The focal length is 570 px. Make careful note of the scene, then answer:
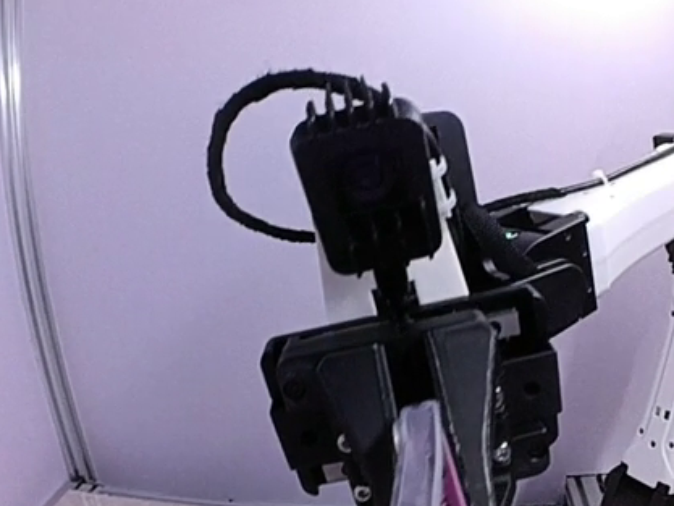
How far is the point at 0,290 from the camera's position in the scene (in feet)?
2.303

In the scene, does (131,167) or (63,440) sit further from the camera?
(63,440)

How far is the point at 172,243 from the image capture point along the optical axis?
0.716 m

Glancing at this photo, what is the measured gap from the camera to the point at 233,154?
0.676m

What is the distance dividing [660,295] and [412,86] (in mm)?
390

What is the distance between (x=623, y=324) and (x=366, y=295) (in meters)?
0.561

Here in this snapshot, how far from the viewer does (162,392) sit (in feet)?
2.513

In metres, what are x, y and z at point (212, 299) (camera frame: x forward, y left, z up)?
(0.721, 0.160, -0.059)

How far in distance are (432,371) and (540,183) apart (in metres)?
0.509

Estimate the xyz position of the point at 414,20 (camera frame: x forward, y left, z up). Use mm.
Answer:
(604, -83, 263)

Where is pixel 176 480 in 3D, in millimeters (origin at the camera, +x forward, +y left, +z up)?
(796, 248, -339)

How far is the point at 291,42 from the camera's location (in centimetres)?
63.6

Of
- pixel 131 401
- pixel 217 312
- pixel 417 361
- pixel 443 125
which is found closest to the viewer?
pixel 417 361

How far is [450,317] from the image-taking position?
0.596ft

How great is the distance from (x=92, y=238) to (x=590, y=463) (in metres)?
0.743

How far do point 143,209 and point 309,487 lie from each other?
58.4 centimetres

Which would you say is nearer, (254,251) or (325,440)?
(325,440)

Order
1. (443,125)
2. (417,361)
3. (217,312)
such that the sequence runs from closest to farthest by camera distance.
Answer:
(417,361) < (443,125) < (217,312)

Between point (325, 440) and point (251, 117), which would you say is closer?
point (325, 440)

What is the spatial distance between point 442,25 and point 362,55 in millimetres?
96

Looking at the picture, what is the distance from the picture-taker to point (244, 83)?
65.6cm

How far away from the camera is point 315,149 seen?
6.00 inches

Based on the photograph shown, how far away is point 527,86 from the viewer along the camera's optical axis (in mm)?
594
